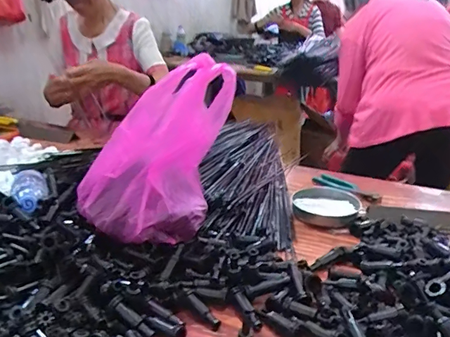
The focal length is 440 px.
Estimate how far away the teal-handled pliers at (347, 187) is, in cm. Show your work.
Opposite edges: (314, 176), (381, 199)
Actual size parallel to the image plane ≈ 16.2 cm
Size in pixels = √((381 - 314)² + (199 - 176)²) = 71 px
Distance = focal length · actual size / size in pixels = 440 · 16.2 / 71 = 100.4 cm
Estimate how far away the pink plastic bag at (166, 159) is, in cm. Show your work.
Opposite edges: (228, 64), (116, 239)
Actual size parallel to the image plane ≈ 31.3 cm
Size in pixels = √((228 - 116)² + (239 - 64)²) = 208 px
Distance = focal length · actual size / size in pixels = 440 · 31.3 / 208 = 66.2 cm
